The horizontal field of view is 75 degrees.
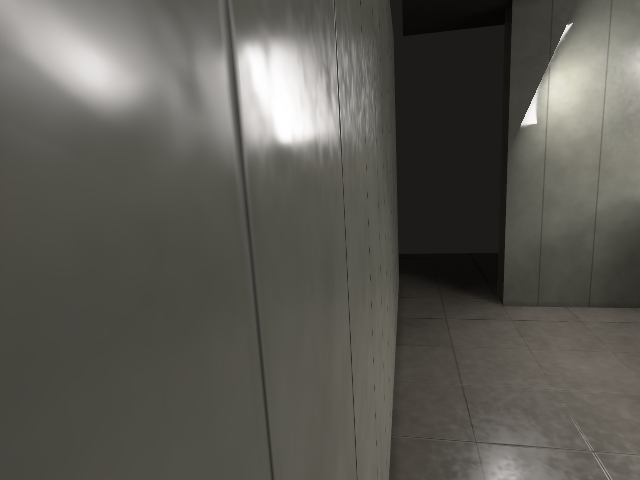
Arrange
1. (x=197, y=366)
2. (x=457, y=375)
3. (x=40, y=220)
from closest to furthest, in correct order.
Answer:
(x=40, y=220), (x=197, y=366), (x=457, y=375)

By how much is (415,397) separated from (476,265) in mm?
2319

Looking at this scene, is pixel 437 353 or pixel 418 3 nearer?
pixel 437 353

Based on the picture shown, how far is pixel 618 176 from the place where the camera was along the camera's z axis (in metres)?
2.577

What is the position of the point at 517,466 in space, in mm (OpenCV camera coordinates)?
(689, 790, 1446)

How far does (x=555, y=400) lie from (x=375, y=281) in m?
1.345

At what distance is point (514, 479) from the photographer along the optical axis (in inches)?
54.76

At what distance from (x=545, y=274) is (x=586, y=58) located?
135.5 cm

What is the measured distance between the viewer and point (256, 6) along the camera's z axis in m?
0.220

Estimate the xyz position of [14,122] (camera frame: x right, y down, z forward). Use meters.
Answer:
(-0.061, -0.023, 0.083)

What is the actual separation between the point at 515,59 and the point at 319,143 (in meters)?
2.695

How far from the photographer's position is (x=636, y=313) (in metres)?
2.634

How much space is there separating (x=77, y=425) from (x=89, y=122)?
73 mm

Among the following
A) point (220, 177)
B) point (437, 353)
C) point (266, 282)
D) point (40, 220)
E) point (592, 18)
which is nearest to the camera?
point (40, 220)

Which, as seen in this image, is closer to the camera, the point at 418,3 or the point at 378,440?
the point at 378,440

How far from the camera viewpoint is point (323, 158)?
0.391 meters

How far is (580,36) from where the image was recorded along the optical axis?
246.3 cm

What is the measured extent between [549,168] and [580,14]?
0.898 m

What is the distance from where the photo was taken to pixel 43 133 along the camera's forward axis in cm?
8.9

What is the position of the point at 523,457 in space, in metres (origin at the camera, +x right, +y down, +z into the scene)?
(0.730, 0.780, 1.486)

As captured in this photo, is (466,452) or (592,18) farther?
(592,18)

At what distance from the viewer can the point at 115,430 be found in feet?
0.359

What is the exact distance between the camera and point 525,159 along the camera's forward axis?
266.1 centimetres
